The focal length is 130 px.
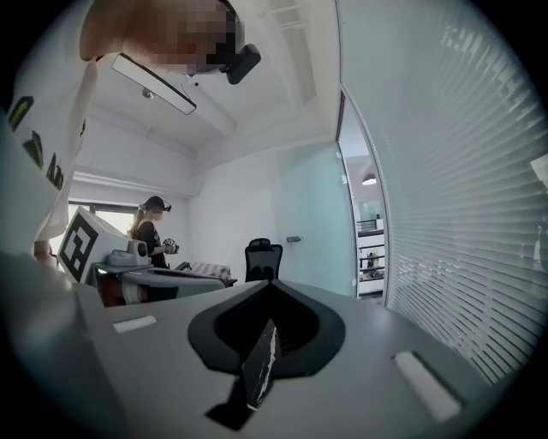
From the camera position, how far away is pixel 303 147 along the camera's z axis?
1.803 m

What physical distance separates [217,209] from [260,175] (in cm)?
102.5

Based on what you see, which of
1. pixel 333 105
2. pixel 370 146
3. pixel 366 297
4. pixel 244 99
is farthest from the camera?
pixel 244 99

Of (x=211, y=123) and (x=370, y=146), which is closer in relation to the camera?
(x=370, y=146)

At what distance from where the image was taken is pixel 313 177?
1.736 metres

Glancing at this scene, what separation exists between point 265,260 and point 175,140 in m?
3.101

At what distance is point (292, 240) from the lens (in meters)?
1.736

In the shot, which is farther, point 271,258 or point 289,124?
point 289,124

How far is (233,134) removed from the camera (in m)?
2.329

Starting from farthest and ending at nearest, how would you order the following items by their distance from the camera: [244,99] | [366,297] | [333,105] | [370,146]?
[244,99], [366,297], [333,105], [370,146]

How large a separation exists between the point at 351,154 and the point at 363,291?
2.201 meters

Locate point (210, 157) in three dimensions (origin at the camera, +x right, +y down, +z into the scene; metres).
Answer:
(-1.359, -1.277, 2.474)

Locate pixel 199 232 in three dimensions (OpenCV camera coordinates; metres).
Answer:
(-1.508, 0.326, 2.400)

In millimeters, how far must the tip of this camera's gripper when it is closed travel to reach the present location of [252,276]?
1672

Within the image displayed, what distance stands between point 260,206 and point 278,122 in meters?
1.579

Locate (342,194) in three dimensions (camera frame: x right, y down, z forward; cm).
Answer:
(92.9, -30.5, 161.5)

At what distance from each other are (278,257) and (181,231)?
2.181 meters

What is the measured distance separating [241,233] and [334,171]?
1686mm

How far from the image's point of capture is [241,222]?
2069mm

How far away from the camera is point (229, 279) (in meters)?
1.440

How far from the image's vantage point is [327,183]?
167.7 cm

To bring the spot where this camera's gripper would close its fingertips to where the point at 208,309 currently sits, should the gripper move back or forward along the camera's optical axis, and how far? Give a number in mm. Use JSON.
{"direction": "back", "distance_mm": 45}

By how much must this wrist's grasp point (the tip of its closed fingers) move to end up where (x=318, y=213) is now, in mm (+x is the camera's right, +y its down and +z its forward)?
(614, -103, 1592)

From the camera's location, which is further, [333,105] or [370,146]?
[333,105]

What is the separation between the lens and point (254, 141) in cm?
214.2

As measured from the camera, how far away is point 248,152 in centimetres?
215.4

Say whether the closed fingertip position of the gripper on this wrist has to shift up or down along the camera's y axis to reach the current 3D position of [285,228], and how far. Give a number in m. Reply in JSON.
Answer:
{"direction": "down", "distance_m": 0.115}
